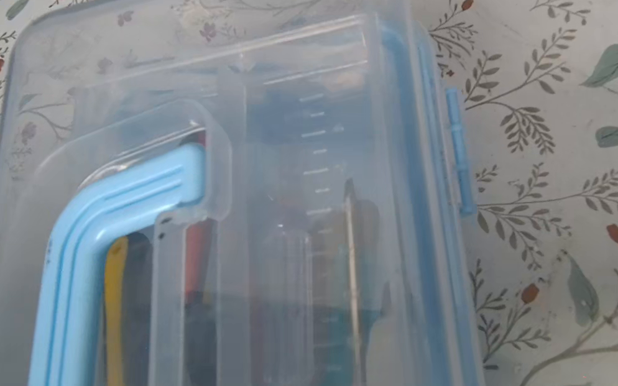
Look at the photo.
- Is pixel <119, 235> or is pixel <572, 153> the farther one from the camera? Reply in plain English.
- My answer is pixel <572, 153>.
- From the camera's point of view, which is nearer: pixel <65, 251> or pixel <604, 332>? Reply in plain English.
- Pixel <65, 251> is nearer the lens.
- What is the distance between the camera and pixel <156, 223> (m)? Reply in plain English.
- Estimated at 0.143 m.
- Need depth of pixel <530, 35> from the camera. I need it in m. Reply in plain English.
- That's 0.230 m.
- depth of pixel <613, 224>
I need it in m. Reply in plain English.
- It's roughly 0.189 m from the lens.
- Work out how far pixel <613, 224> is from pixel <572, 153>. I need it in m. Reply in plain English.
- 0.039 m
